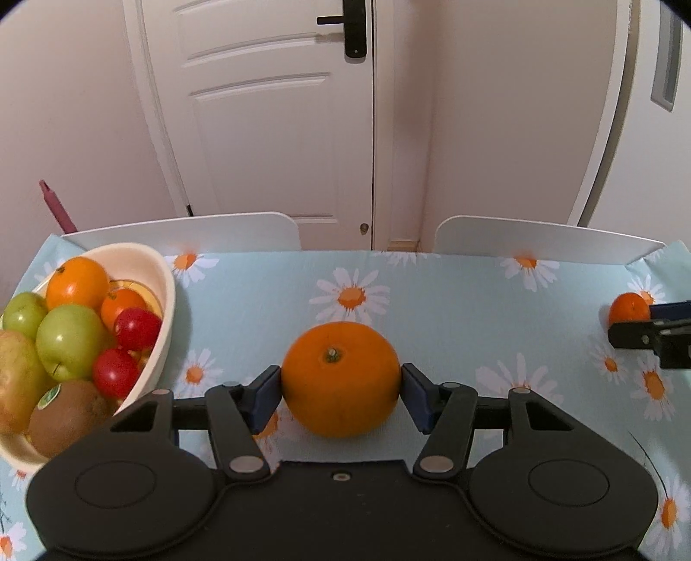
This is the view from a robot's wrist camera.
camera-to-surface at (x=309, y=175) distance: 1120 millimeters.
the surface at (x=189, y=153) vs the surface at (x=254, y=277) nearer camera: The surface at (x=254, y=277).
farther of the surface at (x=78, y=265) and the surface at (x=220, y=146): The surface at (x=220, y=146).
Euclidean distance the surface at (x=309, y=175) to the surface at (x=378, y=69): 463 millimeters.
distance from the surface at (x=220, y=146) to the surface at (x=78, y=265): 1024 millimeters.
the surface at (x=378, y=69) distance to camera: 811 millimeters.
camera-to-surface at (x=323, y=322) distance: 210 millimeters.
range the surface at (x=189, y=153) to the surface at (x=254, y=277): 1091 millimeters.
